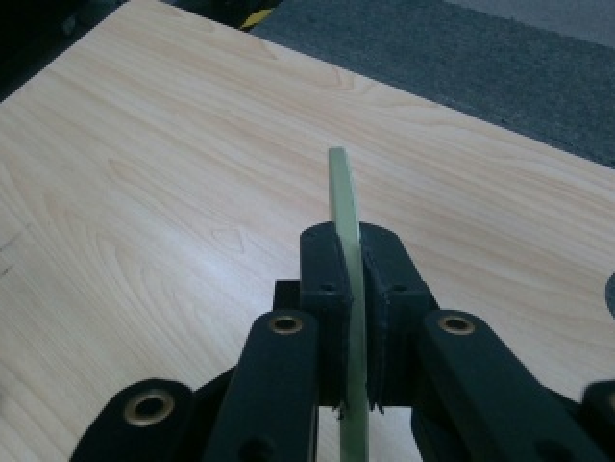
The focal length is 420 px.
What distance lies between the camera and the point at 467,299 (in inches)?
10.18

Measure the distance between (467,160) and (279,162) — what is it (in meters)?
0.142

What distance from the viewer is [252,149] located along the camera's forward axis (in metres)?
0.339

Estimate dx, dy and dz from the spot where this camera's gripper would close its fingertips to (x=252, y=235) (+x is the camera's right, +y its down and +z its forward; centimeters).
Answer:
(-4.8, -0.3, 18.9)

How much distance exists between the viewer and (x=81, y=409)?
25.9 cm

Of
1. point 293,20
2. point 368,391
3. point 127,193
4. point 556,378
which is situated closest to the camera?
point 368,391

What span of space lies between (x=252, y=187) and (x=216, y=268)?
6.9 centimetres

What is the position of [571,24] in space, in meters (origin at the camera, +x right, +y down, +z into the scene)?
(0.742, -0.580, 1.160)

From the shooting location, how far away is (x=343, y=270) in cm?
8.5

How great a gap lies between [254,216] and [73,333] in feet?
0.482

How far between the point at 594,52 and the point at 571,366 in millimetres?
1196

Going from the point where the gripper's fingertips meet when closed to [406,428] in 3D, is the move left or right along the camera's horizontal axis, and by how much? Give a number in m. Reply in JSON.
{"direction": "right", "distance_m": 0.046}

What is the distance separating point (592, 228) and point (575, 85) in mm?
1002

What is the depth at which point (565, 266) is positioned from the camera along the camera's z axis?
0.261 meters

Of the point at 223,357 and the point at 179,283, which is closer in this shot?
the point at 223,357

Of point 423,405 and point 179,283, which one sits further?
point 179,283

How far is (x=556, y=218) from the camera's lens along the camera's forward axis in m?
0.277

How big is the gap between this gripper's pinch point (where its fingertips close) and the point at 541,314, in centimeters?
19.4

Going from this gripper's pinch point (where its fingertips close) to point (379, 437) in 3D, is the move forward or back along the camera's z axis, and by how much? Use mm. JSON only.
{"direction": "forward", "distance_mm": 117}

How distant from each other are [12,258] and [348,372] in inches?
13.22

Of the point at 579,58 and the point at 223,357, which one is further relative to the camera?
the point at 579,58

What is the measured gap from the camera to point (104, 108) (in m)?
0.386

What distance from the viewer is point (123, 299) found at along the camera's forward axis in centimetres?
29.1

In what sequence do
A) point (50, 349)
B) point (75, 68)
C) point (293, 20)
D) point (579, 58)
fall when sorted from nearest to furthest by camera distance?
point (50, 349)
point (75, 68)
point (579, 58)
point (293, 20)

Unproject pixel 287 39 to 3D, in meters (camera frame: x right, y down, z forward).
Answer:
(-0.063, -0.595, 1.294)

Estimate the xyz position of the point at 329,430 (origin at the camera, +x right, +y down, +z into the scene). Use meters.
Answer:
(0.012, 0.111, 0.233)

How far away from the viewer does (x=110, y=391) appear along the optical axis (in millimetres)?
262
